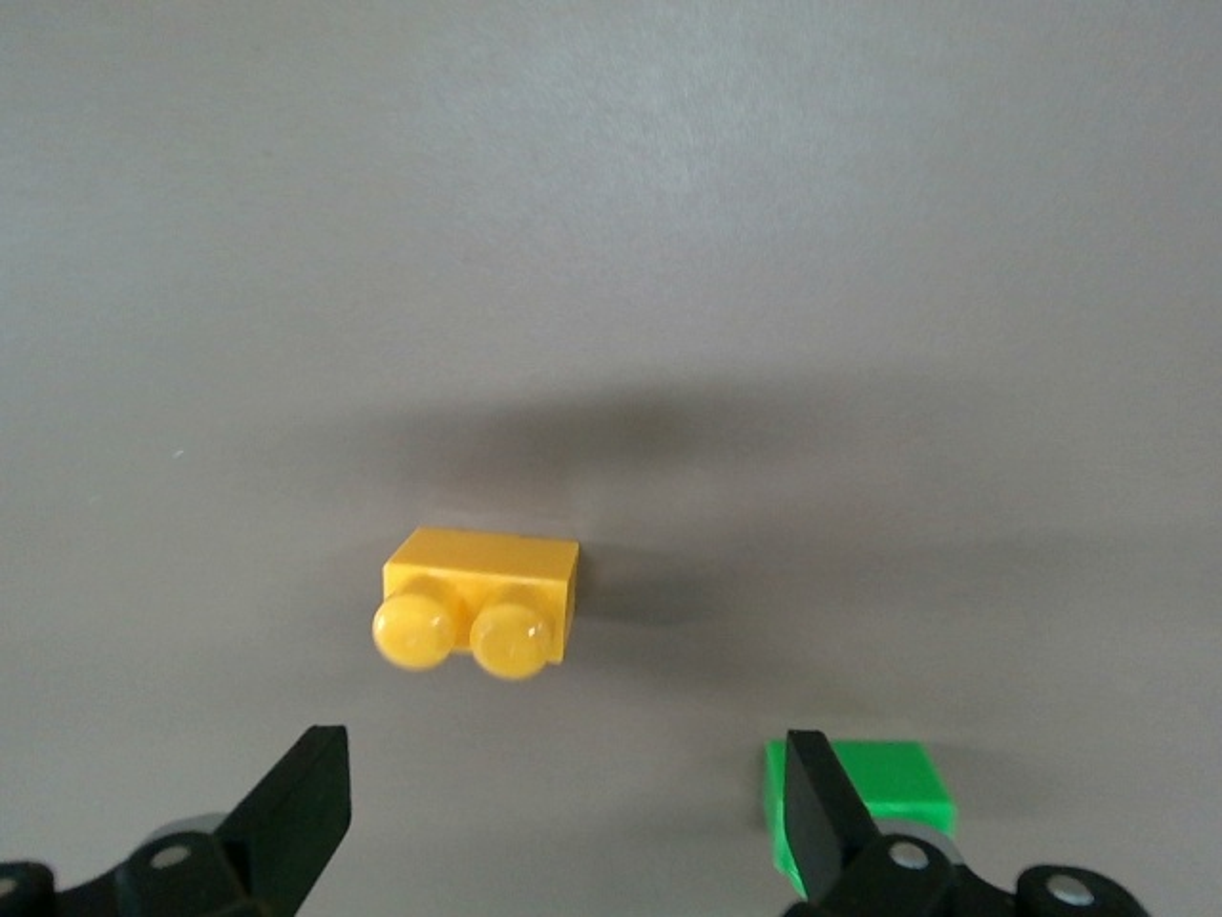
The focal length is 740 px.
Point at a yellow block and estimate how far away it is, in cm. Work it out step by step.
Pixel: (482, 593)
Edges: (385, 594), (571, 613)
Apparent size = sqrt((571 - 385)**2 + (613 - 594)**2) = 187 px
Actual size ~ 6.0 cm
Distance from the camera = focal length * actual size / apparent size = 740 * 6.0 / 187 = 23.7 cm
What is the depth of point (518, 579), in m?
0.243
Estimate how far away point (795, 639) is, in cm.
28.6
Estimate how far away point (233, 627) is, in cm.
29.5
